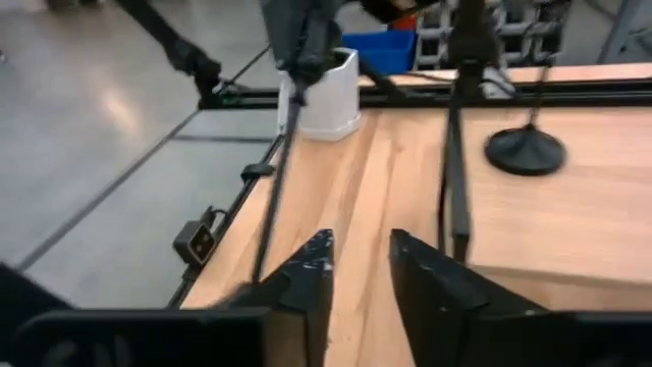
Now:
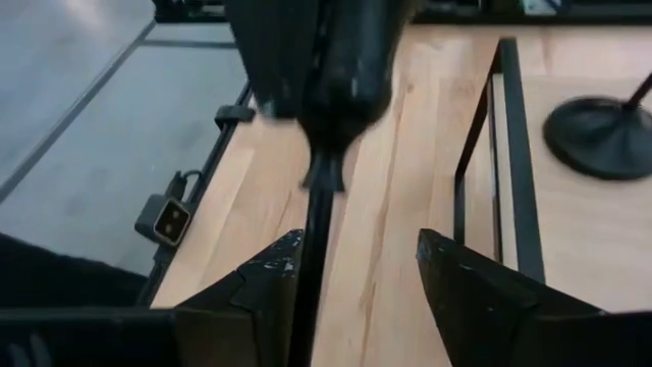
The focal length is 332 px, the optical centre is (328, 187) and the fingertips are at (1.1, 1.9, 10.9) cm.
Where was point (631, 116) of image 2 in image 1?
[531, 132]
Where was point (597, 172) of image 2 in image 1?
[521, 170]
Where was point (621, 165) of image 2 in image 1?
[536, 163]
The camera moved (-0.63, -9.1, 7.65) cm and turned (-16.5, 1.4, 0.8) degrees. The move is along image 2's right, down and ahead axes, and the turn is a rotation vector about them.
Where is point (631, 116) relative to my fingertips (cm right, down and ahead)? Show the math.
Match in image 1: (531, 132)
Lens distortion: small
Without the rotation = (531, 132) rotated by (16.5, -1.4, -0.8) degrees = (537, 24)
Disparity in x = 537 - 631 = -94 px
Pixels from centre = 537 - 328 = 209 px
Depth = (focal length × move right - pixels from centre × move ahead) / disparity = (332 × (-0.63) - 209 × 7.65) / (-94) = (-209.16 - 1598.85) / (-94) = -1808.01 / (-94) = 19.2 cm
Right of the camera ≈ 17.7 cm
Down from the camera ≈ -4.1 cm
Offset = (right, down, depth) - fingertips = (17.7, -4.1, 19.2) - (1.1, 1.9, 10.9) = (16.6, -6.0, 8.3) cm
Between the fingers? no
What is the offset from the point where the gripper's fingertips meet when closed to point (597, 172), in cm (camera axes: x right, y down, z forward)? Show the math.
Match in image 1: (521, 170)
Lens distortion: small
Without the rotation = (521, 170) rotated by (16.5, -1.4, -0.8) degrees = (520, 68)
Disparity in y = 68 - 172 = -104 px
Pixels from centre = 68 - 187 = -119 px
Depth = (focal length × move down - pixels from centre × move ahead) / disparity = (332 × (-9.1) - (-119) × 7.65) / (-104) = (-3021.2 - (-910.35)) / (-104) = -2110.85 / (-104) = 20.3 cm
Right of the camera ≈ 16.7 cm
Down from the camera ≈ -0.9 cm
Offset = (right, down, depth) - fingertips = (16.7, -0.9, 20.3) - (1.1, 1.9, 10.9) = (15.6, -2.8, 9.4) cm
Between the fingers? no
